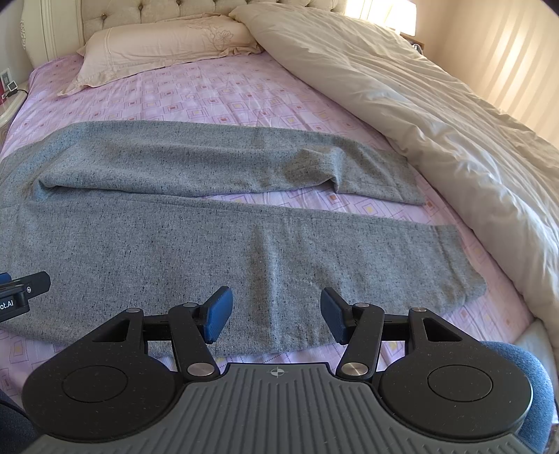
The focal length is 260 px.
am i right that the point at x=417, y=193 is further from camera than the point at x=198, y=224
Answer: Yes
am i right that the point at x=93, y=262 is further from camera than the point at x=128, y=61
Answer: No
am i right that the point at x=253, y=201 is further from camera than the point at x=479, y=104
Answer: No
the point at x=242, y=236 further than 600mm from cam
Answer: No
